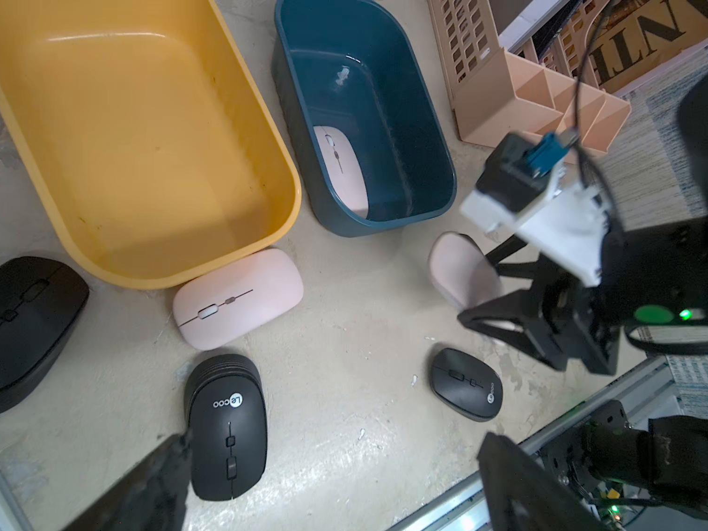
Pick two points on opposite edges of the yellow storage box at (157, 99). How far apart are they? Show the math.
True size ≈ 16.7 cm
Opposite edges: (24, 163), (242, 60)
Size in the image = √((242 − 24)² + (163 − 60)²) = 241 px
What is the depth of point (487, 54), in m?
0.41
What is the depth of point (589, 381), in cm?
47.1
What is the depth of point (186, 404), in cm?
23.2
